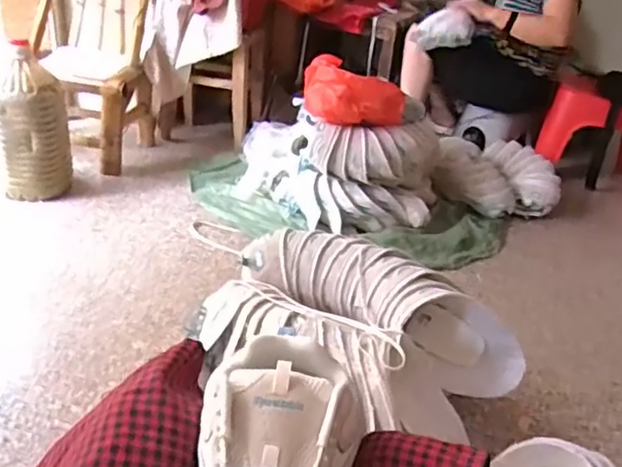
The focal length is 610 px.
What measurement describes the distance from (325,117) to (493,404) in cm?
76.3

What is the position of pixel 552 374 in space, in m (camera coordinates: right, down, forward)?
(0.491, 0.285, 1.221)

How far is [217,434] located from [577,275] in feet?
4.438

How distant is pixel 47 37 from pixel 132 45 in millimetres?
281

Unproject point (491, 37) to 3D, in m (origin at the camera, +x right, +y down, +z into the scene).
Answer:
(0.587, -0.637, 1.966)

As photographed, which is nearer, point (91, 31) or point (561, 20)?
point (561, 20)

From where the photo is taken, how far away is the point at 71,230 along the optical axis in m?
1.550

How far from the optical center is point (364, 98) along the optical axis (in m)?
1.463

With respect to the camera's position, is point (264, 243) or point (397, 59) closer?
point (264, 243)

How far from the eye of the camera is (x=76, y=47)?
1.981 m

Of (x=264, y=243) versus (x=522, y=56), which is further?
(x=522, y=56)

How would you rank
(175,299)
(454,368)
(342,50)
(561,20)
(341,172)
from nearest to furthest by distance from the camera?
(454,368) → (175,299) → (341,172) → (561,20) → (342,50)

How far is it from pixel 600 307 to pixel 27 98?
1.497 metres

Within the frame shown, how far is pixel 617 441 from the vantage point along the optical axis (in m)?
1.063

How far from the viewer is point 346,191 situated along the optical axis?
1.586 metres

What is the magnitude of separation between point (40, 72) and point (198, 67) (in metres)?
0.509

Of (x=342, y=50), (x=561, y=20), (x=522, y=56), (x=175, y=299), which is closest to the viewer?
(x=175, y=299)

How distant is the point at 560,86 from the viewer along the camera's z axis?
78.88 inches

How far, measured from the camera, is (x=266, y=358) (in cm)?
48.1

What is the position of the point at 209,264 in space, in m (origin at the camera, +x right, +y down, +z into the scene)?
(-0.245, 0.074, 1.462)

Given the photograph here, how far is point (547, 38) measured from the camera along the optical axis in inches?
69.10

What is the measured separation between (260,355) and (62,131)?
1.342 meters

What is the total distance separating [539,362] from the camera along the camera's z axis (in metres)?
1.262
